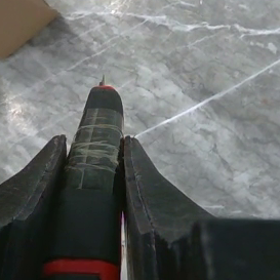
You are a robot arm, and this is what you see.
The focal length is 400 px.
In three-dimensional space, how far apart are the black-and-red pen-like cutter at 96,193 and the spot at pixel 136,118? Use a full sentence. Measured point to point, the black-and-red pen-like cutter at 96,193 and the spot at pixel 136,118 are 21.6 centimeters apart.
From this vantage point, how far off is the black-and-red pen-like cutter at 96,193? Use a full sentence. The depth of the black-and-red pen-like cutter at 96,193 is 11.9 centimeters.
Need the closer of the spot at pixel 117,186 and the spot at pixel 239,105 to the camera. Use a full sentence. From the camera's viewpoint, the closer of the spot at pixel 117,186 and the spot at pixel 239,105 is the spot at pixel 117,186.
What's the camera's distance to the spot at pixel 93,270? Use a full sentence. The camera depth at the spot at pixel 93,270 is 10.1 centimeters.
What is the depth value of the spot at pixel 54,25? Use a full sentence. The spot at pixel 54,25 appears at a camera distance of 32.0 centimeters.
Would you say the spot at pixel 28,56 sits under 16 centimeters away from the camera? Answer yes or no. no
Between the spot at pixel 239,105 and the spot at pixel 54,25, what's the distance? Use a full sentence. Taking depth into account, the spot at pixel 239,105 and the spot at pixel 54,25 are 16.3 centimeters apart.
